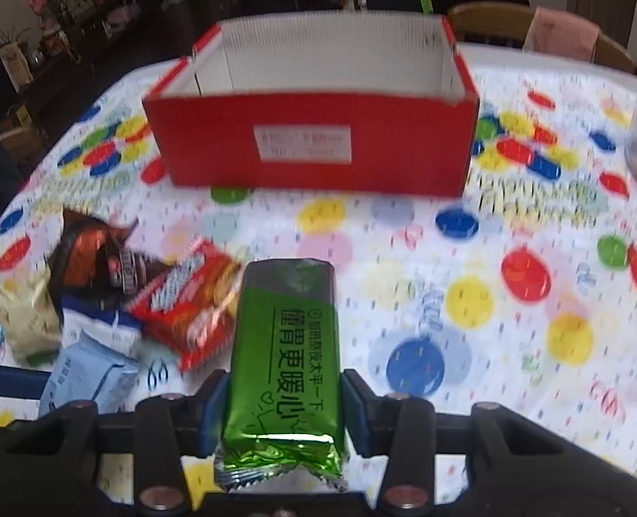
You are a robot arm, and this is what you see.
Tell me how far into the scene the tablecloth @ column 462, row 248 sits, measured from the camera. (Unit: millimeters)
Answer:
321 mm
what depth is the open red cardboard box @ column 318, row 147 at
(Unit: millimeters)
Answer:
337 mm
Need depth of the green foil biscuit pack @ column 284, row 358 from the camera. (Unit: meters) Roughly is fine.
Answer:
0.14 m
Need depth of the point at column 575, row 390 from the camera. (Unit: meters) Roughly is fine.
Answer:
0.23 m
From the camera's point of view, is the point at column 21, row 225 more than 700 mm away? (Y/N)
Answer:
N
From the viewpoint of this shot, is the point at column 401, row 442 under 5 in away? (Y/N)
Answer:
Y
